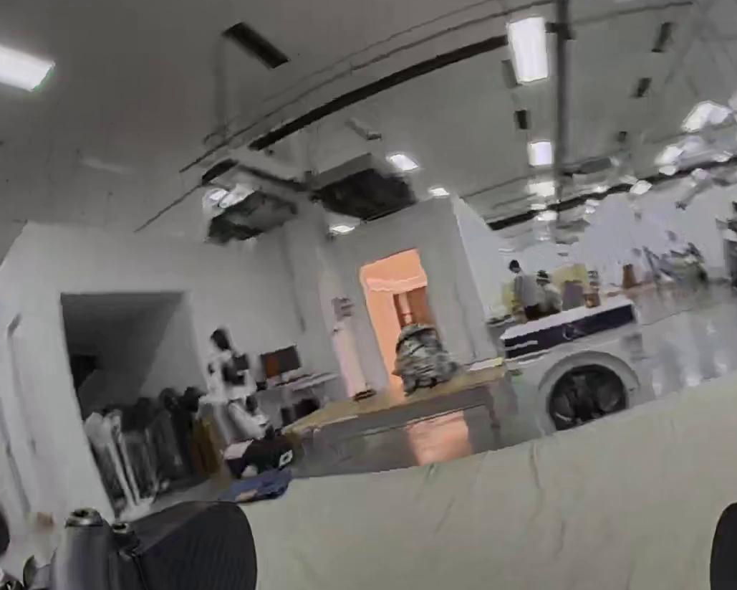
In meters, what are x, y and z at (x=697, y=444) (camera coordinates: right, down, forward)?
(0.654, 0.316, 0.599)

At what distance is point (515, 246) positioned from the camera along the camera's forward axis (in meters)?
8.09

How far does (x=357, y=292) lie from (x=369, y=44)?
4176 mm

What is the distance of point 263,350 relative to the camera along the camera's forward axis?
6.28m

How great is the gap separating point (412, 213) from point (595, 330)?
581.7cm

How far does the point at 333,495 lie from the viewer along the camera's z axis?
1.17m

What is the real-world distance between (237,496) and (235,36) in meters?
5.58

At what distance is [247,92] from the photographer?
5977 mm

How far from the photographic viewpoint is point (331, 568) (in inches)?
28.22

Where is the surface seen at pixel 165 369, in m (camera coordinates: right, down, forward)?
(-3.025, 1.030, 5.576)

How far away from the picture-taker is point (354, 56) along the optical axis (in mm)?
5640

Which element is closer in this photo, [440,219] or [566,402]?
[566,402]

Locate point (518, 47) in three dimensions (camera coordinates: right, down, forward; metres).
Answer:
(1.342, -2.509, 3.404)

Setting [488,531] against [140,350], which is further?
[140,350]

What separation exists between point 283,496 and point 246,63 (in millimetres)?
5979

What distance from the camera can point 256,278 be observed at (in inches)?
267.63

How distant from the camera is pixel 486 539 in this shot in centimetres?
63.9

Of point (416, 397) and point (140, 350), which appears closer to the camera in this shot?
point (416, 397)

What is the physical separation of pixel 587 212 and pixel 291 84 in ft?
20.04

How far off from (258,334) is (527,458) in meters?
5.83

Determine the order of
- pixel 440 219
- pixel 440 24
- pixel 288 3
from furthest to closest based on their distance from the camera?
pixel 440 219 > pixel 440 24 > pixel 288 3

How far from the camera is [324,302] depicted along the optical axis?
22.776 ft

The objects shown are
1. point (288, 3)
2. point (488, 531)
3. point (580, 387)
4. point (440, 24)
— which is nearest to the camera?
point (488, 531)
